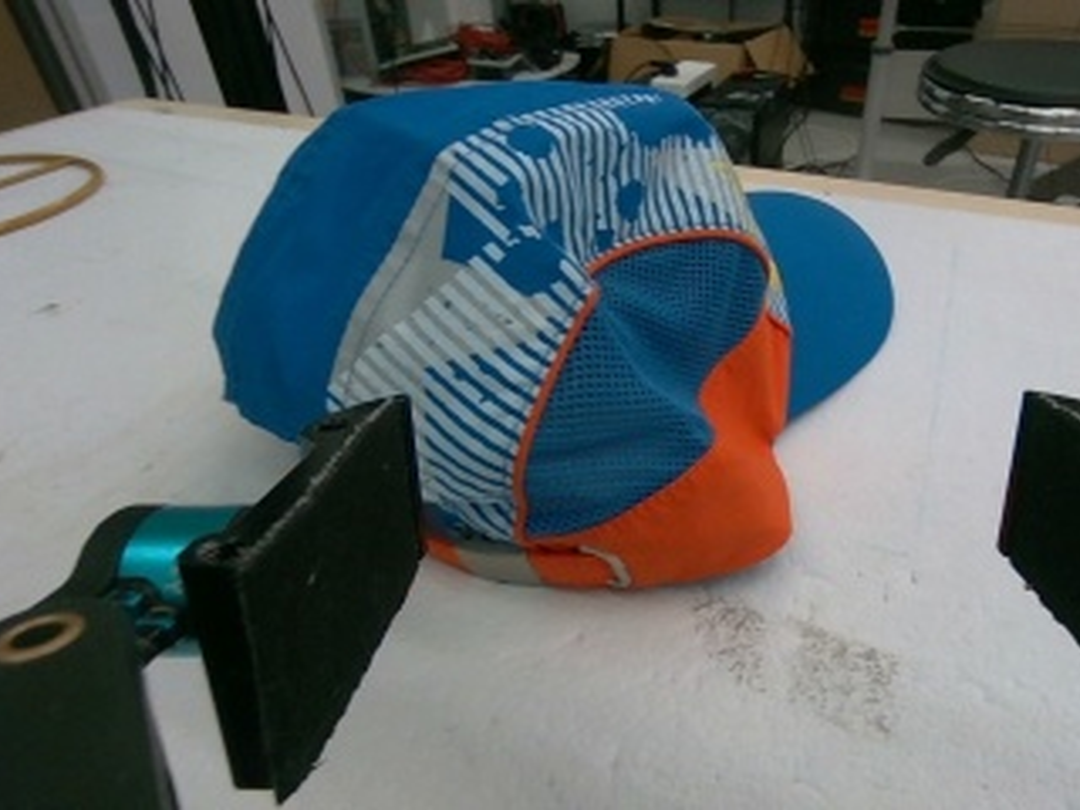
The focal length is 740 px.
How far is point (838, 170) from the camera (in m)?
2.180
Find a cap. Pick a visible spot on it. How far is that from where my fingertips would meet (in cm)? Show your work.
Where the fingertips would meet: pixel (692, 446), depth ≈ 11.2 cm
Cap: pixel (518, 261), depth ≈ 15.5 cm
Forward = object depth − fingertip depth = 15.5 − 11.2 = 4.3 cm
Right of the fingertips ≈ -3.3 cm
Down from the fingertips ≈ -3.7 cm
Total distance = √(forward² + right² + down²) = √(4.3² + (-3.3)² + (-3.7)²) = 6.6 cm
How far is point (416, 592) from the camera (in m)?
0.192
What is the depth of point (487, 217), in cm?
15.3
